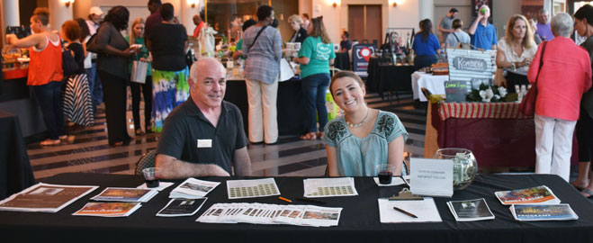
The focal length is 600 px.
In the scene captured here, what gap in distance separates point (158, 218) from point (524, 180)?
1.45 meters

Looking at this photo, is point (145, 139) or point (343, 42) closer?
point (145, 139)

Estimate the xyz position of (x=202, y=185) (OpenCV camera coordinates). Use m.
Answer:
(-0.38, 0.26, 2.43)

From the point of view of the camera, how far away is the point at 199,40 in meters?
7.43

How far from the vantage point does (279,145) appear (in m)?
6.72

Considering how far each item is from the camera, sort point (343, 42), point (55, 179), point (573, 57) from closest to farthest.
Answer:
1. point (55, 179)
2. point (573, 57)
3. point (343, 42)

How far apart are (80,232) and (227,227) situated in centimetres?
47

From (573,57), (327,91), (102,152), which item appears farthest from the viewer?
(327,91)

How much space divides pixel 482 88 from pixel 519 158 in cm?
64

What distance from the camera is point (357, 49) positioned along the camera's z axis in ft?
47.2

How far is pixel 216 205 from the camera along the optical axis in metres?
2.14

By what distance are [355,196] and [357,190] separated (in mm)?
87

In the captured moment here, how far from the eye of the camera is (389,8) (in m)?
19.2

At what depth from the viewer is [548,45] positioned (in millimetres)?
4227

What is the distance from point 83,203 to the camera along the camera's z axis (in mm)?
2203

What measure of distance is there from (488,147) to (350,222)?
3.21 m

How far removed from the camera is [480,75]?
16.7ft

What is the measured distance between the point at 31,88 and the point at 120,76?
1.24 meters

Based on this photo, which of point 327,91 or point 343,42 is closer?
point 327,91

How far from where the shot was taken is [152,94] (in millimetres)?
7320

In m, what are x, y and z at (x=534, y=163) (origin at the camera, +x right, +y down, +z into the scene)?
(1.93, 0.34, 4.83)

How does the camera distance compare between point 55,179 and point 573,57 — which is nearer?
point 55,179

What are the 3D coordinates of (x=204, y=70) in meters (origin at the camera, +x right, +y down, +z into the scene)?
(-0.46, -0.25, 2.97)
